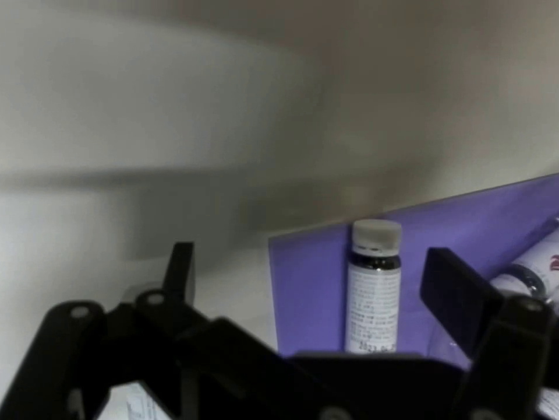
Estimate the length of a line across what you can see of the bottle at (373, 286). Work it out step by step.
Physical size ≈ 2.5 cm
Edge pixels: (347, 285), (400, 288)
Size in the image = √((400 - 347)² + (288 - 285)²) = 53 px
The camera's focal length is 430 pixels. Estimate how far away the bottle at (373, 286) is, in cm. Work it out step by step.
Distance from the camera = focal length · physical size / size in the image = 430 · 2.5 / 53 = 20.3 cm
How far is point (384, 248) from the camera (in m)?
0.200
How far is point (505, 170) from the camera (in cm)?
24.8
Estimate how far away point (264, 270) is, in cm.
20.1
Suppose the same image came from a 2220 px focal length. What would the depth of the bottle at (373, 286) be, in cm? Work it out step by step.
Distance from the camera = focal length · physical size / size in the image = 2220 · 2.5 / 53 = 104.7 cm
